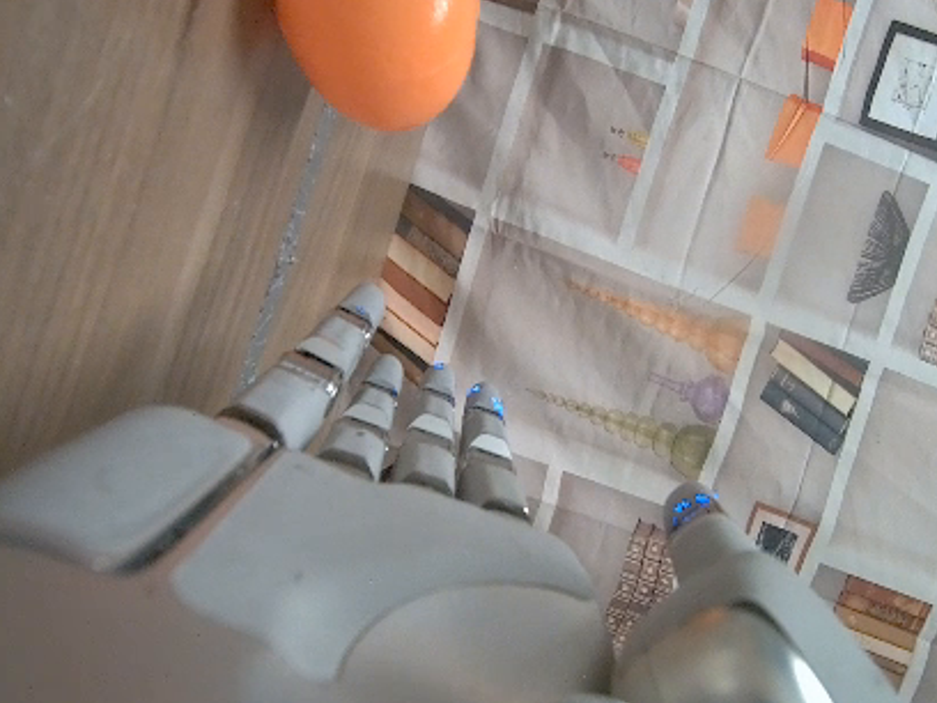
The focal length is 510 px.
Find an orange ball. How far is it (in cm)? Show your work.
Pixel: (380, 14)
Edges: (283, 29), (476, 29)
Size in the image = 476 - 283 = 193 px
True size ~ 6.6 cm
Depth = focal length * true size / size in the image = 510 * 6.6 / 193 = 17.4 cm
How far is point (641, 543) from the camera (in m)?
0.554
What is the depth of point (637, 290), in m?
0.540
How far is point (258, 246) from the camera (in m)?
0.236
